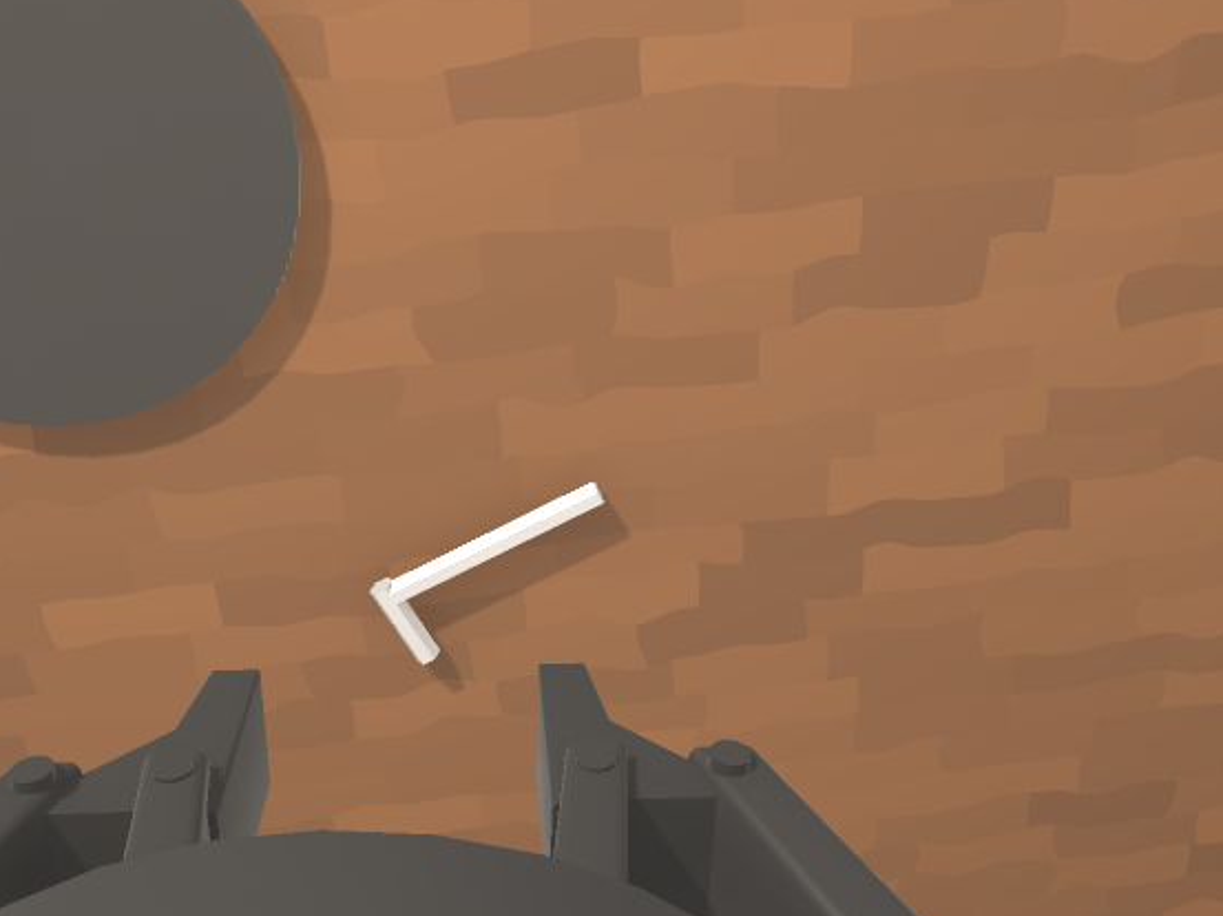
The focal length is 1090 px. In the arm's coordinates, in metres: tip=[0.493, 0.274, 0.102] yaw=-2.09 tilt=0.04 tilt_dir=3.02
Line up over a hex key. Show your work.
Hex key: at (469, 558)
Going straight down, the gripper lands at: (419, 443)
Gap right in the image ≈ 0.011 m
Gap up in the image ≈ -0.025 m
Image right, in the arm's axes = (cos(yaw), sin(yaw)) = (cos(-2.09), sin(-2.09)) = (-0.496, -0.868)
Image up, in the arm's axes = (-sin(yaw), cos(yaw)) = (0.868, -0.496)
Move = gap right · image right + gap up · image up = 0.011 · (-0.496, -0.868) + (-0.025) · (0.868, -0.496) = (-0.027, 0.003) m
Target = tip + move = (0.493, 0.274) + (-0.027, 0.003) = (0.466, 0.277) m
Length of the move = √((-0.027)² + 0.003²) = 0.027 m
Already lined up (within 0.02 m)? 0.027 ≥ 0.02, so no
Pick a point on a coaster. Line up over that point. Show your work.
Coaster: at (40, 149)
Going straight down, the gripper lands at: (419, 443)
Gap right in the image ≈ -0.065 m
Gap up in the image ≈ 0.062 m
Image right, in the arm's axes = (cos(yaw), sin(yaw)) = (cos(-2.09), sin(-2.09)) = (-0.496, -0.868)
Image up, in the arm's axes = (-sin(yaw), cos(yaw)) = (0.868, -0.496)
Move = gap right · image right + gap up · image up = -0.065 · (-0.496, -0.868) + 0.062 · (0.868, -0.496) = (0.086, 0.026) m
Target = tip + move = (0.493, 0.274) + (0.086, 0.026) = (0.579, 0.300) m
Length of the move = √(0.086² + 0.026²) = 0.090 m
Already lined up (within 0.02 m)? 0.090 ≥ 0.02, so no
